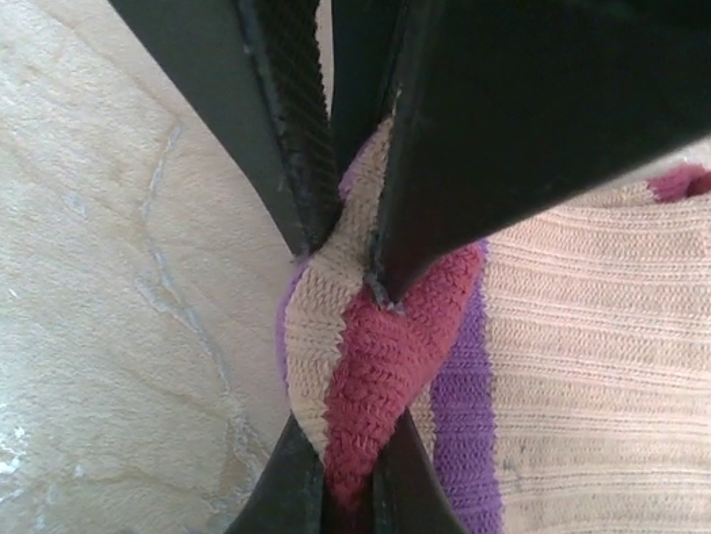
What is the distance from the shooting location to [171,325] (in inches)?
4.01

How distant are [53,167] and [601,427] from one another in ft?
0.43

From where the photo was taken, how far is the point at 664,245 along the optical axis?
133 millimetres

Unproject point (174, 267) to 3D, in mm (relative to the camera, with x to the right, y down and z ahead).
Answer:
(-36, 0, 104)

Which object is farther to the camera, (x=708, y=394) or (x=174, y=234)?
(x=708, y=394)

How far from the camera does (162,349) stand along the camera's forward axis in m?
0.10

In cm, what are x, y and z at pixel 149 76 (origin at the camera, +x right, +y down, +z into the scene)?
(-4.3, -4.0, 10.9)

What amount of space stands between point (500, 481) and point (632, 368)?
0.04 m

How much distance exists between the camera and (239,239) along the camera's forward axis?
0.358 ft

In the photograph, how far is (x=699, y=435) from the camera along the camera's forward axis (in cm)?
13.4

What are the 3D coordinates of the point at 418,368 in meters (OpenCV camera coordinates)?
(0.010, 0.016, 0.085)

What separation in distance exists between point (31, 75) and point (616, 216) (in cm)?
13.5

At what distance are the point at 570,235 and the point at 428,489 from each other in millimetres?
83

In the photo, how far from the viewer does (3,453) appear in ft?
0.29

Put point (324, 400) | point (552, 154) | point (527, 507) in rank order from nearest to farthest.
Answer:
point (552, 154) < point (324, 400) < point (527, 507)

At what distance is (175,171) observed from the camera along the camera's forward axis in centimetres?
10.7

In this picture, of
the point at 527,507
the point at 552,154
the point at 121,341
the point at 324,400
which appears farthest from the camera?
the point at 527,507

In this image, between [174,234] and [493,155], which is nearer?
[493,155]

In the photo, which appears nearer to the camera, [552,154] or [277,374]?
[552,154]

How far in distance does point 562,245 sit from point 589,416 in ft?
0.13

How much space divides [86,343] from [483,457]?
8.2 cm

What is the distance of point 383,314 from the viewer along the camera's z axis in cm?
8.3

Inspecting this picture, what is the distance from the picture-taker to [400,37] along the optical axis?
3.05 inches
